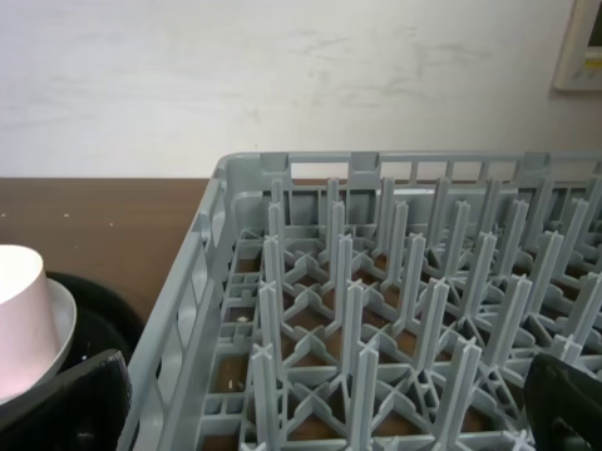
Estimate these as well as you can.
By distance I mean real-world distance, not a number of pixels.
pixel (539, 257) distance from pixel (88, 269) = 42.5 cm
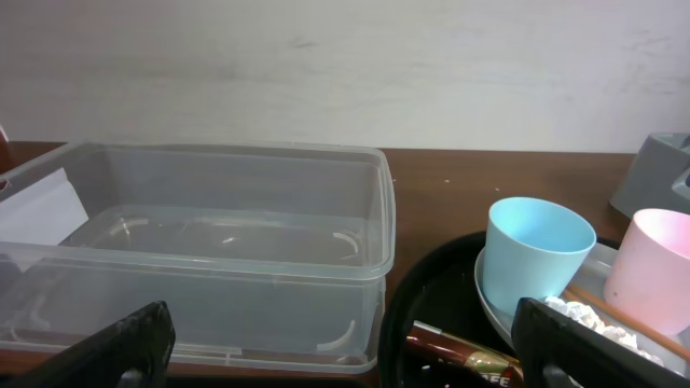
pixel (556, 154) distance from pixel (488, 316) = 47.3 cm
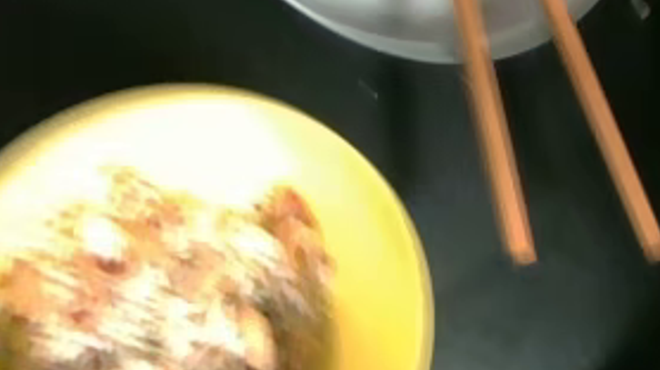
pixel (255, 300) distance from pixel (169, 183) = 4.2 cm
